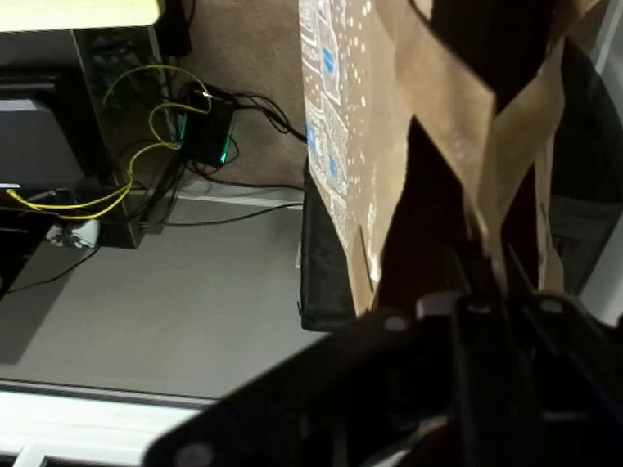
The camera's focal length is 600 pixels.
Tell me the distance from the camera to the point at (295, 147).
A: 972 cm
B: 442 cm
C: 201 cm
C
In terms of distance to the camera, which is greater: the point at (562, 197) or the point at (113, 384)?
A: the point at (562, 197)
B: the point at (113, 384)
B
Depth to the point at (19, 346), please.
A: 36 cm
B: 17 cm
C: 77 cm
D: 164 cm
D
Which one is more distant from the lens: the point at (6, 9) or the point at (316, 204)?
A: the point at (6, 9)
B: the point at (316, 204)
B
Depth of the point at (43, 65) from the viewer?
A: 137 cm
B: 74 cm
A
How far apart, point to point, are the point at (43, 65) and the point at (295, 147)?
A: 83 cm
B: 42 cm
A
Can you measure the point at (113, 384) to the point at (19, 346)?
A: 13 cm
B: 28 cm
B
